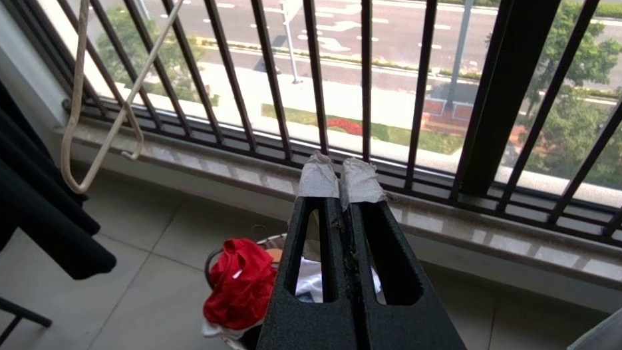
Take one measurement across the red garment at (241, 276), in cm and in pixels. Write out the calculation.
Real size ≈ 22.2 cm
Endpoints: (229, 328), (250, 240)
Apparent size = sqrt((250 - 229)^2 + (328 - 240)^2) = 90 px
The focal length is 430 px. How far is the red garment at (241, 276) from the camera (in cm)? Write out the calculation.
Distance from the camera = focal length * real size / apparent size = 430 * 22.2 / 90 = 106.1 cm
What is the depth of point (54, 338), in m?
1.484
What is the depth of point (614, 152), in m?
0.937
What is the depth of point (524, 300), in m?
1.315
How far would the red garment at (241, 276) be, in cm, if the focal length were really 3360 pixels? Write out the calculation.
Distance from the camera = focal length * real size / apparent size = 3360 * 22.2 / 90 = 828.8 cm
